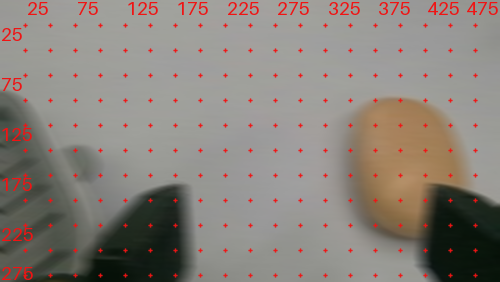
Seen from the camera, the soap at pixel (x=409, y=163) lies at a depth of 18.8 centimetres.
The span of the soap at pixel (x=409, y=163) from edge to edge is 5.5 centimetres.
